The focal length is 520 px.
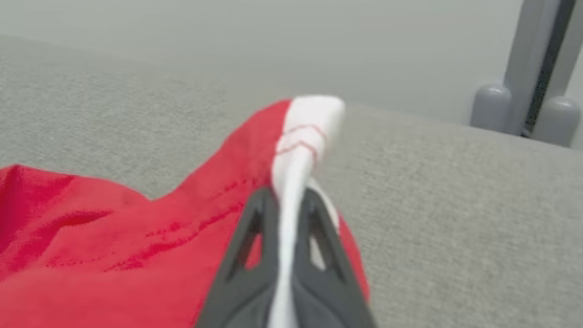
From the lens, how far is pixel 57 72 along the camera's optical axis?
1.297 ft

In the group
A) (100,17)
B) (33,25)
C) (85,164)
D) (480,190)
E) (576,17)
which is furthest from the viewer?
(33,25)

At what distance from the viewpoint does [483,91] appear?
567 millimetres

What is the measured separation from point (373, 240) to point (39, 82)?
0.28 meters

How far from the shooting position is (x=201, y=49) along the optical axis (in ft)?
2.39

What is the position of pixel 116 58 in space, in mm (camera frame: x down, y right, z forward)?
(-88, -145, 421)

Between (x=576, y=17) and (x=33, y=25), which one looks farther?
(x=33, y=25)

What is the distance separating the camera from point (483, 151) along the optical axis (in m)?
0.29

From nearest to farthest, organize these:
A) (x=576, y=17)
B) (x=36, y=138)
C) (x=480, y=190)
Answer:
(x=480, y=190)
(x=36, y=138)
(x=576, y=17)

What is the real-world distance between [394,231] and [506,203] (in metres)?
0.06

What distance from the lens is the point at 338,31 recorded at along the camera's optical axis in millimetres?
614

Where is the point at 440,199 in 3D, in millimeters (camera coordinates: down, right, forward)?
(17, 73, 251)

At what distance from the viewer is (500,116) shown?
0.57m

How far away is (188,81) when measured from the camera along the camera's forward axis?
38.0 centimetres

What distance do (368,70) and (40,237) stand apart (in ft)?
1.60

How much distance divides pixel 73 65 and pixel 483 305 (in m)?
0.35

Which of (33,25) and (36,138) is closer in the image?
(36,138)

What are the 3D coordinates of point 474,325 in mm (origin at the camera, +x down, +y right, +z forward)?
(61, 68, 190)

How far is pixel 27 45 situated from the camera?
451 millimetres

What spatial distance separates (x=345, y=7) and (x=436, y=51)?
0.378 ft

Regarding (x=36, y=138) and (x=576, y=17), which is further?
(x=576, y=17)

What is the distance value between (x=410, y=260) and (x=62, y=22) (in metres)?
0.80

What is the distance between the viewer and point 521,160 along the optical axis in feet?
0.93
